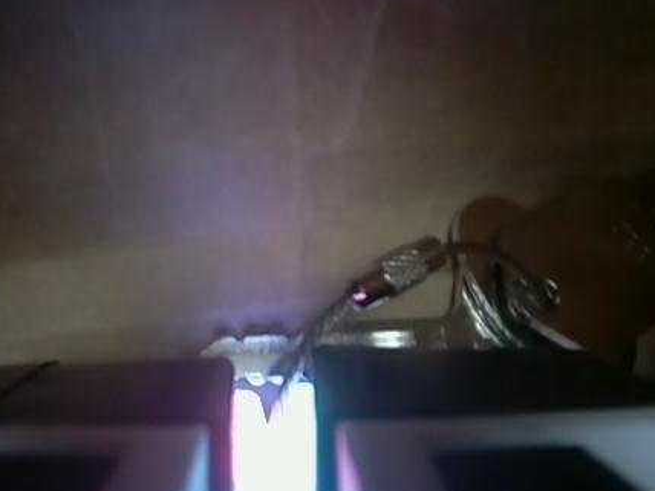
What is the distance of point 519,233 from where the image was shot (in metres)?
0.084

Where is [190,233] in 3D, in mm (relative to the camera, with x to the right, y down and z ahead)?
(-18, -2, 65)

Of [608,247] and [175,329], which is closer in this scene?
[175,329]

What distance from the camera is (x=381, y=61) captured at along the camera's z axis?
6.1cm

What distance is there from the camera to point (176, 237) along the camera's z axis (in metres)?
0.065

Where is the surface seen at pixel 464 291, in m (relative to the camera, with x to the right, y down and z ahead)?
(0.021, 0.007, 0.082)

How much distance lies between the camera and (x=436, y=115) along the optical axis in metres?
0.070

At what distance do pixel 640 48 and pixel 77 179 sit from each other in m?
0.077

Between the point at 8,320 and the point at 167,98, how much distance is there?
0.034 m

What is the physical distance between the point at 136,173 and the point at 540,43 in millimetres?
54

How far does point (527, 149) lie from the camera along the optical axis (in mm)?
78

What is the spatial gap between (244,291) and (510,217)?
0.145 feet

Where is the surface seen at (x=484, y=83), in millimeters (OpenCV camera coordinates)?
(21, -21, 68)

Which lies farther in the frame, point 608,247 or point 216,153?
point 608,247

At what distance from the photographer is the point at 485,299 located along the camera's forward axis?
8.3 cm

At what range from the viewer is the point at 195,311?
0.066 meters

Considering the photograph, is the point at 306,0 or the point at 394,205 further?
the point at 394,205

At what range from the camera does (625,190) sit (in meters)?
0.088

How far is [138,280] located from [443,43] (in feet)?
0.159

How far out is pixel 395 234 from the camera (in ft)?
0.250
